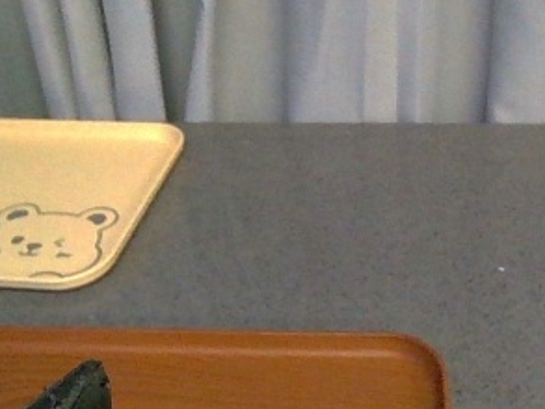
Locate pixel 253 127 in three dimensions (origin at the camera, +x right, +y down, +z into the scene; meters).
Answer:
(-0.016, -0.071, 0.695)

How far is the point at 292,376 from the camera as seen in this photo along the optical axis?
42.1 cm

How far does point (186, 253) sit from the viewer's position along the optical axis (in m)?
0.532

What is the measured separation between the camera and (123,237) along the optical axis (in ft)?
1.766

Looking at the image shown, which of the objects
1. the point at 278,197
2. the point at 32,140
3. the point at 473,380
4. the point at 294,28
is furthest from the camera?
the point at 32,140

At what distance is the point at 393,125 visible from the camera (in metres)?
0.679

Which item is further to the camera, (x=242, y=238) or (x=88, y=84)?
(x=88, y=84)

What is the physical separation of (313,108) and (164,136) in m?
0.136

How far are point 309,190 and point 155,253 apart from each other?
135 mm

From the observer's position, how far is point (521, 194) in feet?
1.849

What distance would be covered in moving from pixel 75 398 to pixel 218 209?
489 mm

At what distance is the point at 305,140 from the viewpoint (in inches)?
26.23

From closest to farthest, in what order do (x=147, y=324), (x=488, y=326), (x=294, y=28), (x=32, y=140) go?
(x=488, y=326), (x=147, y=324), (x=294, y=28), (x=32, y=140)

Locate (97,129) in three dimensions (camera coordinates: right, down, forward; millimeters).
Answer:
(-157, -68, 695)

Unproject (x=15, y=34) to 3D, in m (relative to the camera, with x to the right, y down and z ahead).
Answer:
(-0.231, -0.155, 0.704)

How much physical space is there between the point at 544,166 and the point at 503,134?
64 mm

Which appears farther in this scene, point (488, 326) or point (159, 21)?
point (159, 21)

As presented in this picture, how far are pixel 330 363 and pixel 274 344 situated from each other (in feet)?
0.115

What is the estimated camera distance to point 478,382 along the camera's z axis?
0.404 metres

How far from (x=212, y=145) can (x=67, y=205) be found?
0.450 ft

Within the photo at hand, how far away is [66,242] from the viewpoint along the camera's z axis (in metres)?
0.554

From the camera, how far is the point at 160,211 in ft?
1.911

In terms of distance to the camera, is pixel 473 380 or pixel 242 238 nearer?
pixel 473 380
